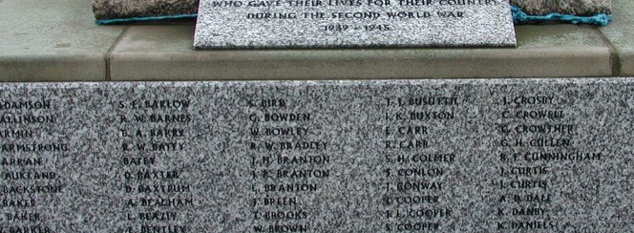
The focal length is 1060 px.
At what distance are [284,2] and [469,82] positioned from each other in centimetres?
93

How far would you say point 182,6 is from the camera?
5.02 metres

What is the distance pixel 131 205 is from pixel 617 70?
2134mm

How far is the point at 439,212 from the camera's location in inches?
181

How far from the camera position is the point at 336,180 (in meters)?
4.55

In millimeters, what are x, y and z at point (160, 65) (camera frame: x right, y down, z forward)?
(-644, -211, 4421)

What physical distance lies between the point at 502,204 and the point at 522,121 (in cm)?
39

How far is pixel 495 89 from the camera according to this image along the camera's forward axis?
4396 mm

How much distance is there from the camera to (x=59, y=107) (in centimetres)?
444

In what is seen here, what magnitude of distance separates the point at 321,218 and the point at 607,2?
168 cm

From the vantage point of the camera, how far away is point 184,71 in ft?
14.5

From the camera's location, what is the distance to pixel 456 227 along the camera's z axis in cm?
461

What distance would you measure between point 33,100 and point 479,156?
6.14 feet

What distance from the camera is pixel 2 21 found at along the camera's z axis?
197 inches

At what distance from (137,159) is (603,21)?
7.17 ft

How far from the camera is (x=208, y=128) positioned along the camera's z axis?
4471 mm

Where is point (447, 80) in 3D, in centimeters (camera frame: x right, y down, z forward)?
(54, -15, 440)

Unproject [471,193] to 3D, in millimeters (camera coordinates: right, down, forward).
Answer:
(662, 330, 4552)
